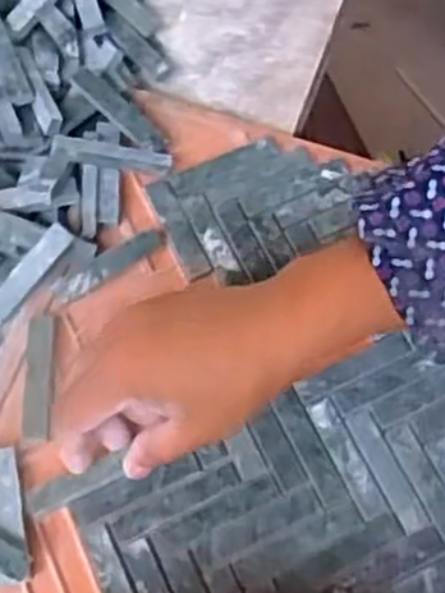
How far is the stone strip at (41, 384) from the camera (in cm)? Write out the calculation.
Endpoints: (42, 313), (36, 441)
True size ≈ 6.5 cm
Size in the image = √((42 − 36)² + (441 − 313)²) = 128 px
Focal length ≈ 890 px
Distance = focal length × true size / size in the image = 890 × 6.5 / 128 = 45.2 cm
